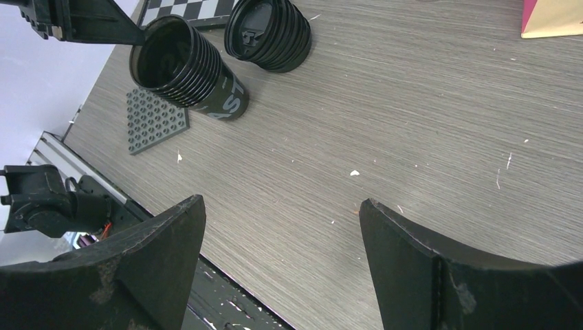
(1) What's the depth of the spot at pixel (x=38, y=179) in this frame? Give it in centimetres. A rough figure will do.
Solution: 40 centimetres.
(2) Of the spot at pixel (x=80, y=262) and the spot at pixel (x=357, y=173), is the latter farther from the camera? (yes/no)
Solution: Yes.
(3) how far past the spot at pixel (x=39, y=190) is the spot at pixel (x=40, y=128), depth-wise
Give it in centimetres. A rough figure will do.
Solution: 26 centimetres.
(4) Estimate the true distance between the spot at pixel (x=298, y=258) and the spot at pixel (x=357, y=173). Give it in centimetres. A rough figure will do.
Solution: 12 centimetres.
(5) In the actual world, the spot at pixel (x=40, y=128) is how far from the spot at pixel (x=224, y=72)? Give it in centimetres. A rough figure will do.
Solution: 56 centimetres.
(6) Could you estimate how far the spot at pixel (x=298, y=258) is from the camera? Give it in centimetres. A rough figure will do.
Solution: 36 centimetres.
